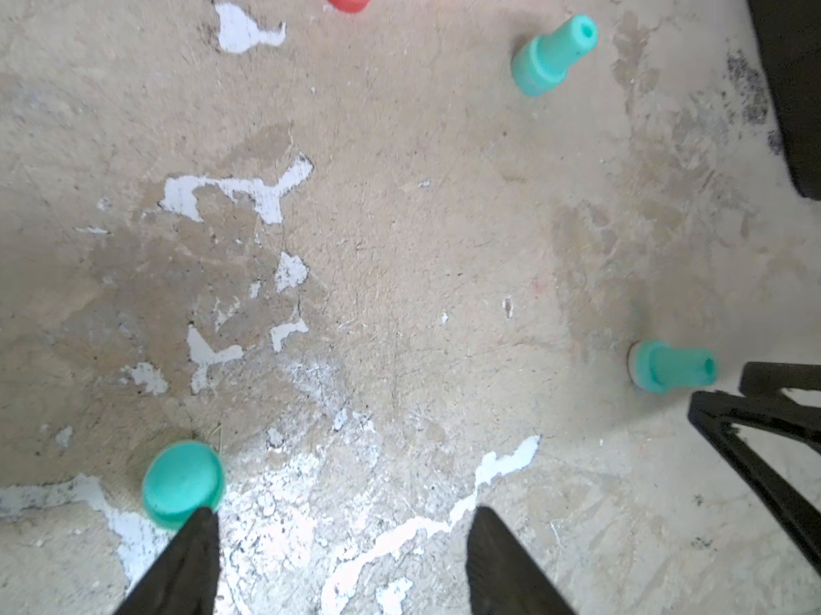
The loose teal cap at 184,484: nearer than 200 millimetres to the end effector's fingertips? Yes or no?
Answer:
Yes.
Q: how far are the fingertips from the uncapped teal stamp at 668,366 (mm)? Number only.
Answer:
217
